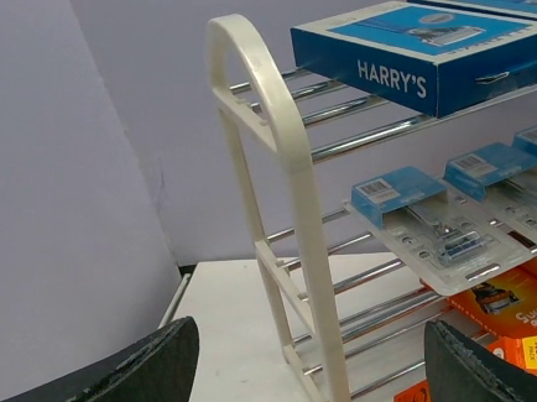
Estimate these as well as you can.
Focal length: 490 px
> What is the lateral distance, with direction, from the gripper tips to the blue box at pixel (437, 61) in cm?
6.7 cm to the right
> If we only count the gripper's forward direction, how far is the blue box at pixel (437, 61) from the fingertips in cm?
20.0 cm
